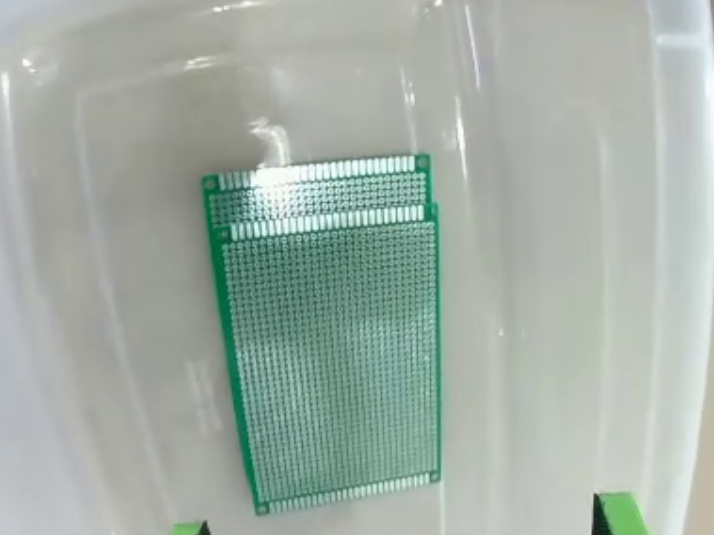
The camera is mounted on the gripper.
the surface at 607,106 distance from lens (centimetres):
18.4
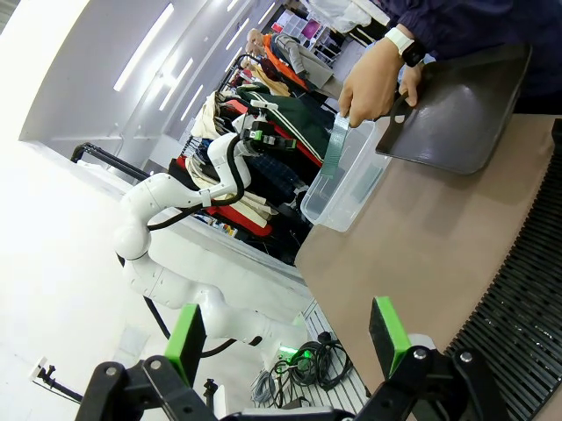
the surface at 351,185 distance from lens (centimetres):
82.6
